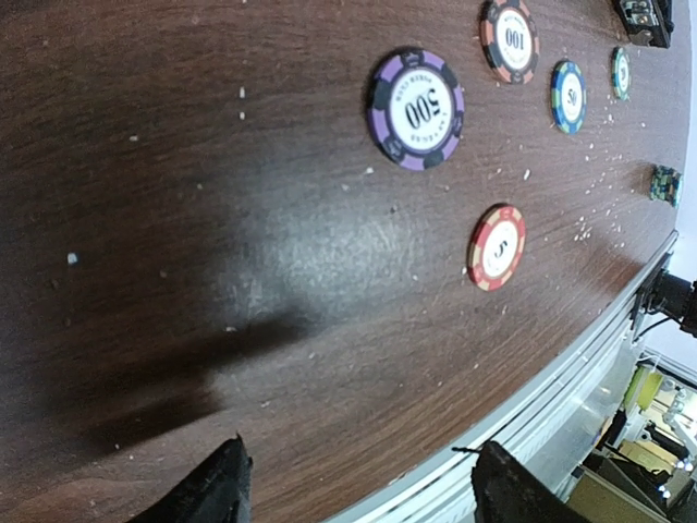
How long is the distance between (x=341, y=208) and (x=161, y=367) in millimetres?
71

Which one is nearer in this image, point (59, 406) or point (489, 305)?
point (59, 406)

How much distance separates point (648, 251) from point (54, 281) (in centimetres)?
55.9

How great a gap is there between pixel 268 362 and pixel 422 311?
0.065 meters

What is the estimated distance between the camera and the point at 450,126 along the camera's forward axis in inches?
4.62

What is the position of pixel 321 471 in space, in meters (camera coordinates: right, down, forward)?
(-0.016, 0.089, 0.147)

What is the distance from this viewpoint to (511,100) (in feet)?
0.444

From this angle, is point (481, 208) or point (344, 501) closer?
point (481, 208)

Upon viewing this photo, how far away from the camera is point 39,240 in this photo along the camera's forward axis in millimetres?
64

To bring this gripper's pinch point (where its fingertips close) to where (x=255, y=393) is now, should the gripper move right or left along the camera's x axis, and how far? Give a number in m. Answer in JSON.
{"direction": "left", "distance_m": 0.035}

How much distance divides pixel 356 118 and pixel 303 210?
1.24 inches

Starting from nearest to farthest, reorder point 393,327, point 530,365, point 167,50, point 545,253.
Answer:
point 167,50 < point 393,327 < point 545,253 < point 530,365

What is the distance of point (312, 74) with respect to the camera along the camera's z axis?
8.8 centimetres

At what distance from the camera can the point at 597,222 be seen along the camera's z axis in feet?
0.753

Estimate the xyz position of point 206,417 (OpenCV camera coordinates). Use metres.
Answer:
(-0.049, 0.047, 0.105)

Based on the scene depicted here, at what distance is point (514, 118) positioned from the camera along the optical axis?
14.0 cm

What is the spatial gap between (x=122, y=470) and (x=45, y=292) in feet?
0.216

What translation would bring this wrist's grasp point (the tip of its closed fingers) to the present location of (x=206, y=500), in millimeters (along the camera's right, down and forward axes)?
(-34, -3, -28)

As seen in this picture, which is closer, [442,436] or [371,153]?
[371,153]

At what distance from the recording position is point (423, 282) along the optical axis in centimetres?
14.0

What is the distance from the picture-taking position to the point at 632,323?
42.4 centimetres

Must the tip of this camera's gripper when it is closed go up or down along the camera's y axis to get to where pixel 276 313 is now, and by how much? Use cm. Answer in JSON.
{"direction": "up", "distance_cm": 4.1}

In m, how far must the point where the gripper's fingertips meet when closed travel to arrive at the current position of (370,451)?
0.075

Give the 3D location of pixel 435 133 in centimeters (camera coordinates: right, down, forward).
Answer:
(2.6, -4.6, 11.5)

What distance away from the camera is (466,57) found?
11.5 centimetres

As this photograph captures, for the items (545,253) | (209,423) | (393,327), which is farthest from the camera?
(545,253)

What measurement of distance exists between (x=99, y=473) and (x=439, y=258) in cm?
14.7
